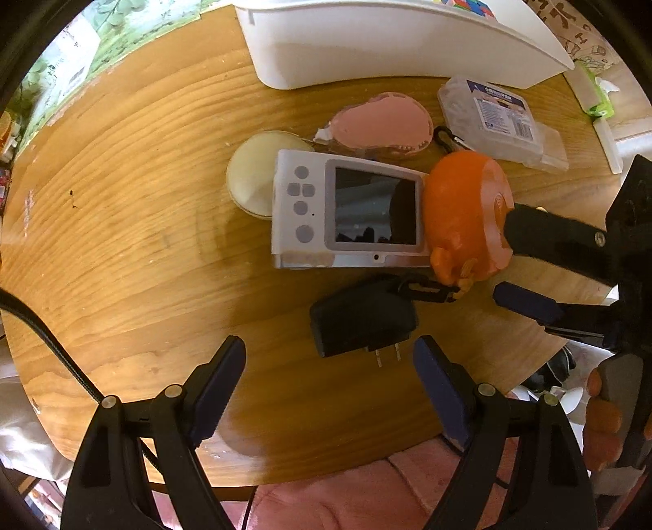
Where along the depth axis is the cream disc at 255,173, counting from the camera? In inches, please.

About 5.0 inches from the camera.

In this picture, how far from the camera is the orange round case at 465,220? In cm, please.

Close to 10.5 centimeters.

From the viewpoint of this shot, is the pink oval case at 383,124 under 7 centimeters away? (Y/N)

N.

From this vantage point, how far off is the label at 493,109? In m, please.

Close to 0.122 meters.

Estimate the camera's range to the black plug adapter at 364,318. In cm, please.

That's 13.2 centimeters.

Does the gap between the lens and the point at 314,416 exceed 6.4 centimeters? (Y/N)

Y.

